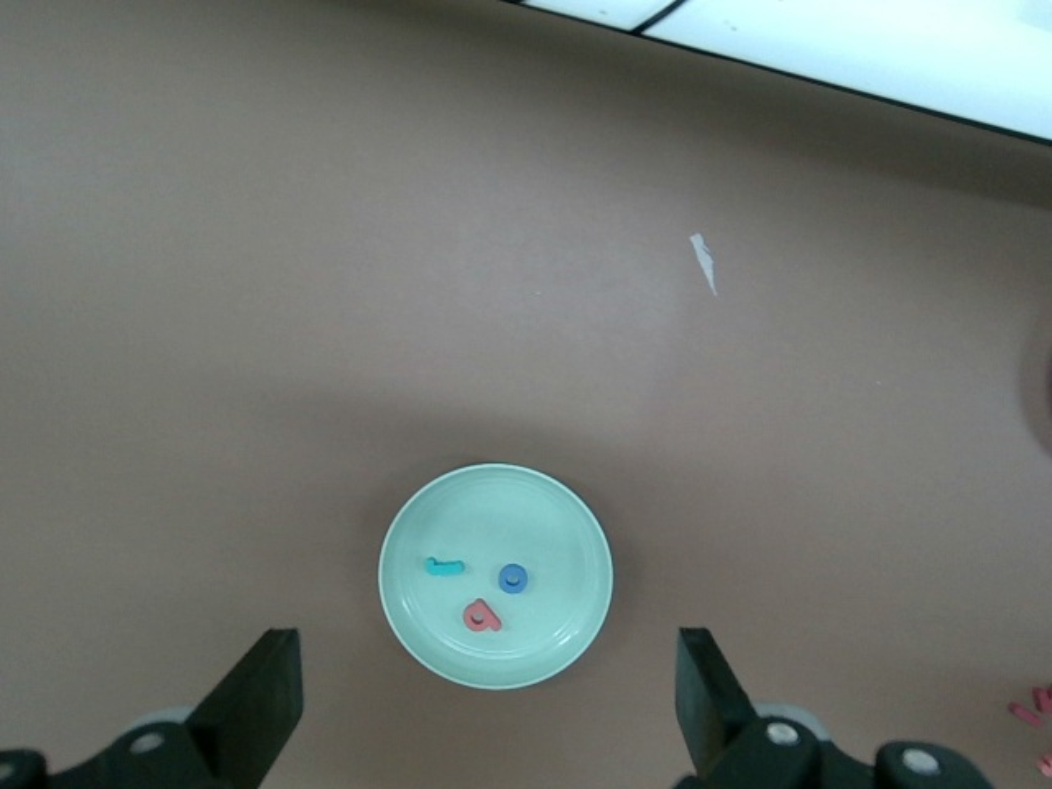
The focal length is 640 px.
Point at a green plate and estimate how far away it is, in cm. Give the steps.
Location: (495, 541)
Edge pixels: (415, 495), (576, 657)
Size in the image = sqrt((576 - 415)^2 + (657 - 495)^2) = 228 px
Physical size: about 19.6 cm
Distance = focal length * physical size / size in the image = 640 * 19.6 / 228 = 55.0 cm
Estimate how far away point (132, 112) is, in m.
0.53
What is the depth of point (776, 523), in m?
0.56
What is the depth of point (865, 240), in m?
0.53
